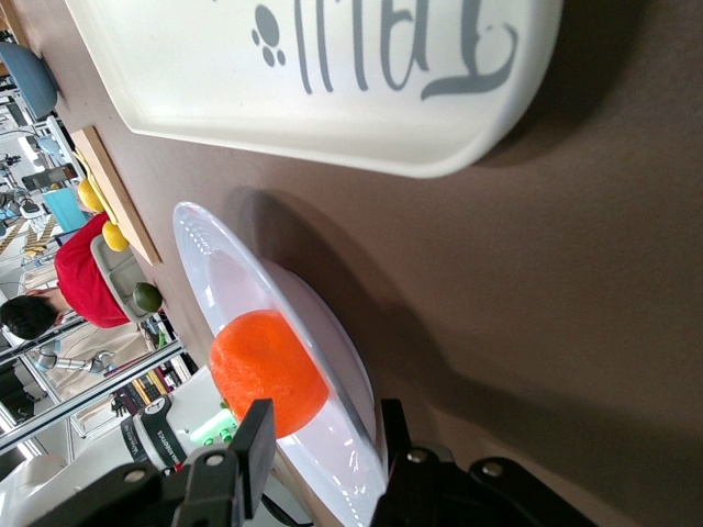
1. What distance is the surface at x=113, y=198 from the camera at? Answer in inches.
29.4 in
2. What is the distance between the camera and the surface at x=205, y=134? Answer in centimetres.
21.1 cm
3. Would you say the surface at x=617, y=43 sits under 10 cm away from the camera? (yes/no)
Yes
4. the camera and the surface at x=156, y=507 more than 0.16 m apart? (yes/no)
No
